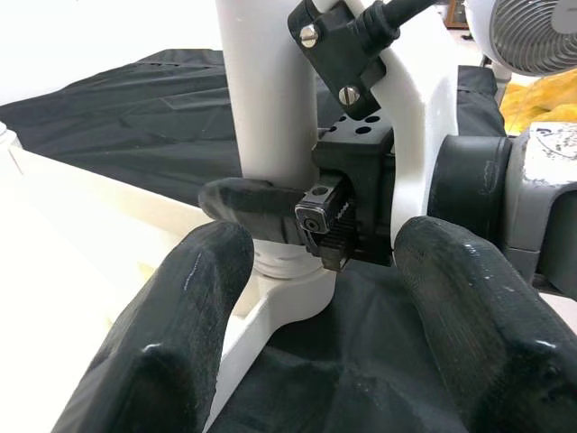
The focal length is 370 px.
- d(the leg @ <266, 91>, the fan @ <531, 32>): 0.455 m
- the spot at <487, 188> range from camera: 0.112 m
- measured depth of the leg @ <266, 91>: 0.147 m
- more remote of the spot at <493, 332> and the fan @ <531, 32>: the fan @ <531, 32>
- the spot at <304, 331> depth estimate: 0.227 m
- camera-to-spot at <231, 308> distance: 0.091 m
